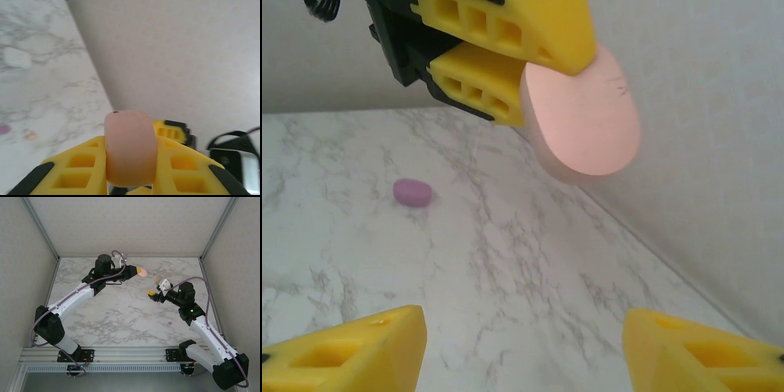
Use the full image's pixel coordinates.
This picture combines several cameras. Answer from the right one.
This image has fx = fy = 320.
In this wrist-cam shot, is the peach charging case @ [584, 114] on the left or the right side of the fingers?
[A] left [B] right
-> [B] right
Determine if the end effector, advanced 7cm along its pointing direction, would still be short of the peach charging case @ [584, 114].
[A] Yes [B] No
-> [B] No
